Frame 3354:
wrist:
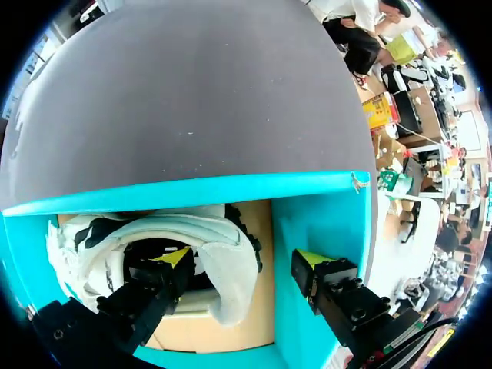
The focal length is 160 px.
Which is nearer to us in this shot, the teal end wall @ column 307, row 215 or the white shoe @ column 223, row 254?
the white shoe
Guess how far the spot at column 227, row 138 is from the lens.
18.8 cm
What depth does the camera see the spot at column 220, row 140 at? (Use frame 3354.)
18.6 cm
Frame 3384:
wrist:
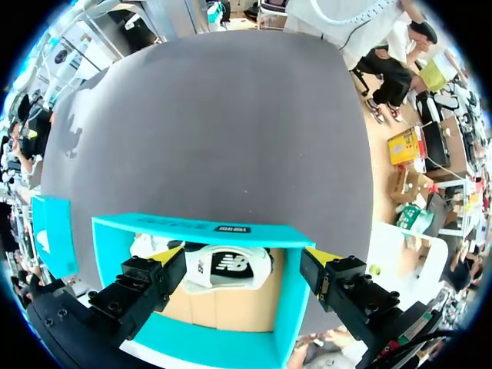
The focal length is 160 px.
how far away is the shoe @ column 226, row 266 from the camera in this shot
26.9 cm
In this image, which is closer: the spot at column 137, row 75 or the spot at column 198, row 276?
the spot at column 198, row 276
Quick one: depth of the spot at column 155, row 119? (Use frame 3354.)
17.1 cm
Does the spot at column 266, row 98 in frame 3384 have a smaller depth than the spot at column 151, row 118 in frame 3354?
no
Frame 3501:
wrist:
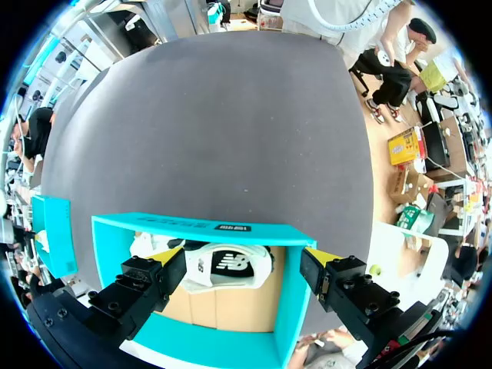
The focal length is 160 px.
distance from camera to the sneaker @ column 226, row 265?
26.9 cm
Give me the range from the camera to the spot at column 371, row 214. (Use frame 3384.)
31.6 cm
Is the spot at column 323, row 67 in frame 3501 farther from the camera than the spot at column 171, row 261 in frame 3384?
yes
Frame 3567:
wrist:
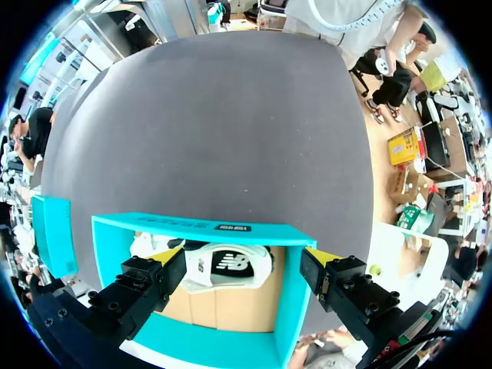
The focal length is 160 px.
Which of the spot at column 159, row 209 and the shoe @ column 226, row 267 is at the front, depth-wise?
the shoe @ column 226, row 267
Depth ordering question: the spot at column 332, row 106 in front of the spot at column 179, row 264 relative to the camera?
no
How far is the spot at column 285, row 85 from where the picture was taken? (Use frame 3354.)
20.4 cm
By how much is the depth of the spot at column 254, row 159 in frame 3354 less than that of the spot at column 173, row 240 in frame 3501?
6.8 cm
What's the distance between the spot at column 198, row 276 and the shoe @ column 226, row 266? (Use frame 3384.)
6.6 cm
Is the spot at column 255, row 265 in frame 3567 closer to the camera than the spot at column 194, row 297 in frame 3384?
yes
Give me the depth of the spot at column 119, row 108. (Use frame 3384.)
36.3 cm
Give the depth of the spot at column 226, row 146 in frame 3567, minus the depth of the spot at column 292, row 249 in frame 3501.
6.4 cm
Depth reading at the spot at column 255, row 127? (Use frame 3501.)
34.1 cm
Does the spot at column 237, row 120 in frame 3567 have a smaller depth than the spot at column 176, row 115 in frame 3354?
no
